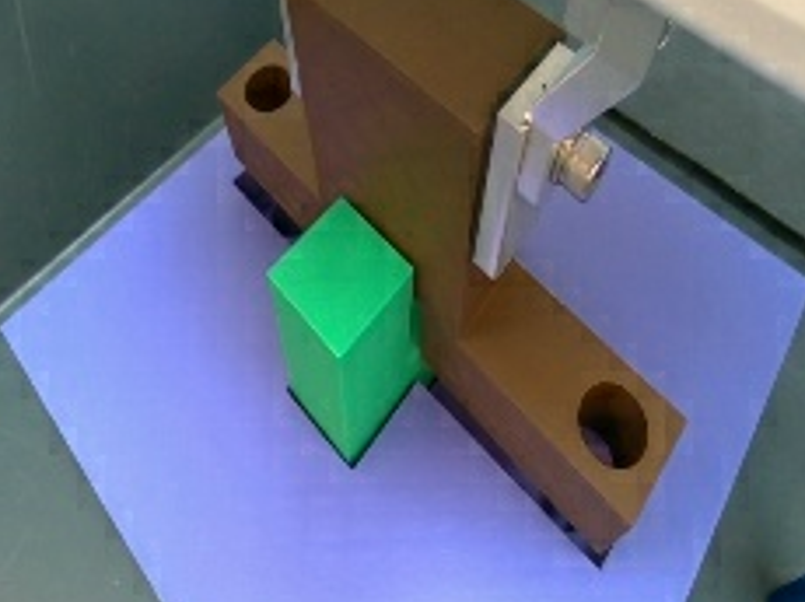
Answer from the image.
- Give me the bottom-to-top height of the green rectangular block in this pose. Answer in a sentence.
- Its top is 107mm up.
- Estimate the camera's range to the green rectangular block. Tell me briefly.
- 153mm, roughly.
